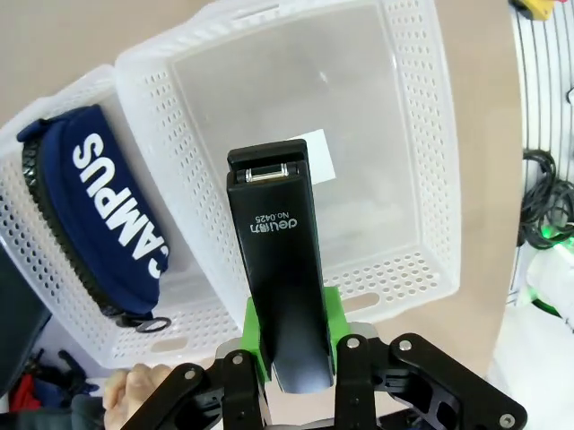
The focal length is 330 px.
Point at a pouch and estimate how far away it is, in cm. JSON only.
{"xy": [103, 210], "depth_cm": 24.7}
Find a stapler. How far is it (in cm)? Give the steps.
Position in the image: (280, 260)
Edge pixels: (246, 273), (320, 263)
Apparent size = √((320 - 246)² + (273 - 263)²) = 75 px
Real size ≈ 2.6 cm
Distance = focal length × real size / apparent size = 330 × 2.6 / 75 = 11.4 cm
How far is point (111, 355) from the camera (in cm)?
34.4
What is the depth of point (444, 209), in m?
0.262
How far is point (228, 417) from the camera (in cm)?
7.7
